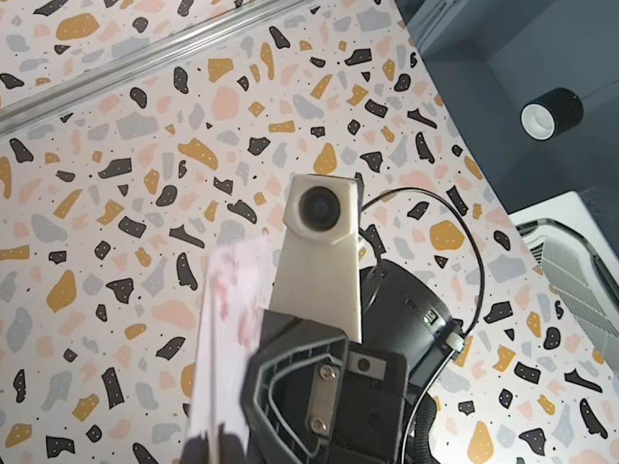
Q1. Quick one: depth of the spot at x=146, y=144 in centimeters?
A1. 79

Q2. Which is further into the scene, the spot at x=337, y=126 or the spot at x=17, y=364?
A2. spot at x=337, y=126

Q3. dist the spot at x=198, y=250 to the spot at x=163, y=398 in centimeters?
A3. 22

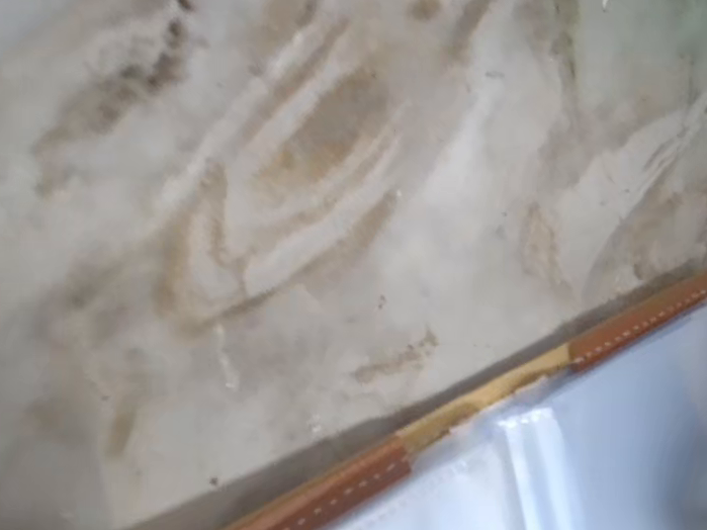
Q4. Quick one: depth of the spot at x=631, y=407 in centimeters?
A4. 14

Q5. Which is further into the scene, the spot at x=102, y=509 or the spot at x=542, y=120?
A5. spot at x=542, y=120

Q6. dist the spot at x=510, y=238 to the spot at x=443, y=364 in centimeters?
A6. 3

